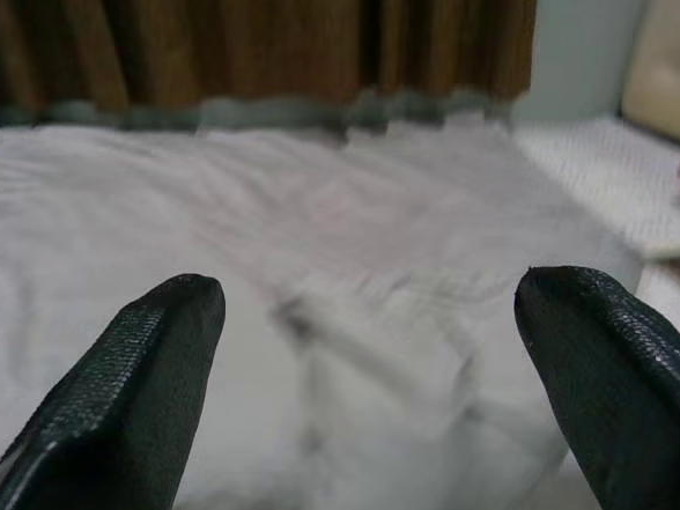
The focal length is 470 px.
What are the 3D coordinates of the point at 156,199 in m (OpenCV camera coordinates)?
(-0.327, -0.099, 0.836)

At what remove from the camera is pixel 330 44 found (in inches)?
37.84

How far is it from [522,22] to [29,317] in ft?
3.482

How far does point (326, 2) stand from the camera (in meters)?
0.918

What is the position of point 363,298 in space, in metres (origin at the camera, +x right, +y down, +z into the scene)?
(0.028, 0.051, 0.546)

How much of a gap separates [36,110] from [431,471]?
1.097 metres

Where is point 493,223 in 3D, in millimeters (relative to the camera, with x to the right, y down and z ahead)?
(259, -53, 794)

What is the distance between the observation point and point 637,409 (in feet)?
0.212

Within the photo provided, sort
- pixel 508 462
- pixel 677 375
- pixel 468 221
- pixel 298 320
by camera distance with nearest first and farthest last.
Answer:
pixel 677 375 → pixel 508 462 → pixel 298 320 → pixel 468 221

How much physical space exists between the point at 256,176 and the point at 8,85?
57.6 centimetres

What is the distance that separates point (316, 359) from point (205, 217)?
41.8cm

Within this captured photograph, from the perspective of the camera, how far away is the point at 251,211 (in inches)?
32.29

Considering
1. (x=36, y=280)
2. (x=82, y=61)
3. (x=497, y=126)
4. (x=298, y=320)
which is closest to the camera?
(x=298, y=320)

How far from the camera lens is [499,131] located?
113.6cm

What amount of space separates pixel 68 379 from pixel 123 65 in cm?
113.1

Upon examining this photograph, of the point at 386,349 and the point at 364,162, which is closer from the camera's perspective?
the point at 386,349

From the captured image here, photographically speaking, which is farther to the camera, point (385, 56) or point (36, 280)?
point (385, 56)

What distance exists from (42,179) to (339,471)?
2.699ft

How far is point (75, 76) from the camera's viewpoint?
1.028 m

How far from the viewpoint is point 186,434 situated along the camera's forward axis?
8.1 cm

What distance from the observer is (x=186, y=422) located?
0.081m

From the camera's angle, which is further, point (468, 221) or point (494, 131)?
point (494, 131)

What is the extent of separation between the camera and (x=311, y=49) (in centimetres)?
99.7
